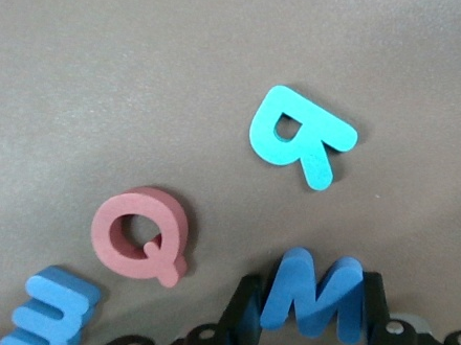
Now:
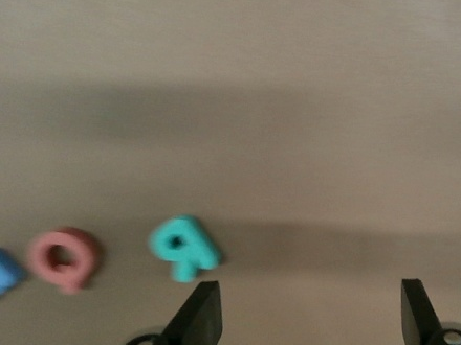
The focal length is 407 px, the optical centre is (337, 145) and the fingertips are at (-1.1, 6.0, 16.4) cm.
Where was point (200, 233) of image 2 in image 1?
[315, 101]
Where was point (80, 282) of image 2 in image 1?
[177, 263]
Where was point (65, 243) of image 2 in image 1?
[140, 208]
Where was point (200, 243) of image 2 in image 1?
[323, 110]
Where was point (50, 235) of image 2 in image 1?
[117, 202]
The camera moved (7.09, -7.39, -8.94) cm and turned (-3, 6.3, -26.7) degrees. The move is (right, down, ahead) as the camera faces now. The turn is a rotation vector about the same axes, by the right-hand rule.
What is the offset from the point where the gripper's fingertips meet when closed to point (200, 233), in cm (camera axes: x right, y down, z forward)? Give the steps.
Match in image 1: (315, 101)
Lens distortion: small
Corrected for the turn = (315, 101) rotated by (3, -6.3, 26.7) degrees = (299, 64)
Parallax in y = 64 - 233 = -169 px
Pixels from centre = 64 - 145 = -81 px
Depth = (focal length × move down - pixels from centre × move ahead) / parallax = (407 × (-7.39) - (-81) × (-8.94)) / (-169) = (-3007.73 - 724.14) / (-169) = -3731.87 / (-169) = 22.1 cm
Right of the camera = (x - centre x) × depth / focal length = (200 - 337) × 22.1 / 407 = -7.4 cm
Down from the camera = (y - centre y) × depth / focal length = (233 - 145) × 22.1 / 407 = 4.8 cm
Offset = (right, down, depth) - fingertips = (-7.4, 4.8, 22.1) - (-1.1, 6.0, 16.4) = (-6.3, -1.2, 5.7) cm
Between the fingers? no
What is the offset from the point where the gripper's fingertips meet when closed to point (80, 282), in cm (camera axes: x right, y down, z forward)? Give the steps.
Match in image 1: (177, 263)
Lens distortion: small
Corrected for the turn = (177, 263) rotated by (3, -6.3, 26.7) degrees = (92, 148)
Parallax in y = 148 - 282 = -134 px
Pixels from centre = 148 - 145 = 3 px
Depth = (focal length × move down - pixels from centre × move ahead) / parallax = (407 × (-7.39) - 3 × (-8.94)) / (-134) = (-3007.73 - (-26.82)) / (-134) = -2980.91 / (-134) = 22.2 cm
Right of the camera ≈ -14.2 cm
Down from the camera ≈ 7.6 cm
Offset = (right, down, depth) - fingertips = (-14.2, 7.6, 22.2) - (-1.1, 6.0, 16.4) = (-13.1, 1.6, 5.8) cm
Between the fingers? no
